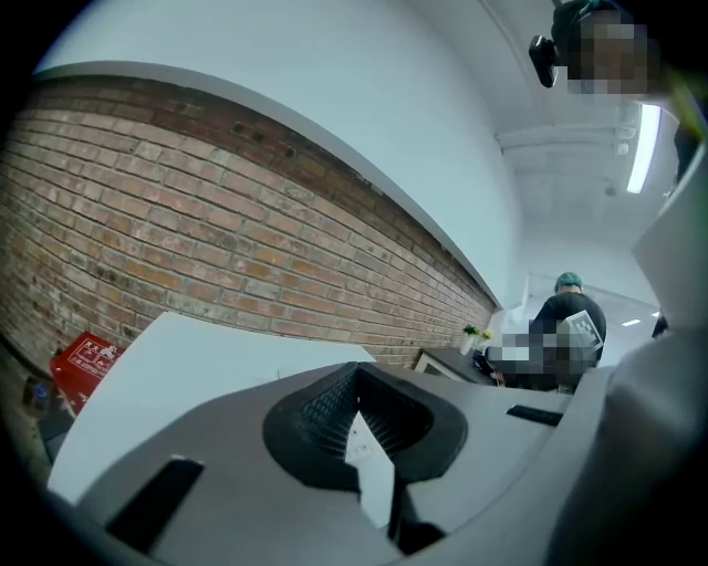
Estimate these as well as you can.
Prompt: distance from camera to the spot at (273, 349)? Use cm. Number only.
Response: 47.8

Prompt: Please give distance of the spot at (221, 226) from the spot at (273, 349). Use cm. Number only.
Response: 41.0

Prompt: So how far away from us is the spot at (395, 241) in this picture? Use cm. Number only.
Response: 74.3

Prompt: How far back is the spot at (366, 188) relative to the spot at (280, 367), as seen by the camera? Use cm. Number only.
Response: 19.4

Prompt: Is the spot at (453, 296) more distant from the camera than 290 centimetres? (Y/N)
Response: N

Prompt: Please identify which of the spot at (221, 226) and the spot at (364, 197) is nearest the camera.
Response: spot at (221, 226)

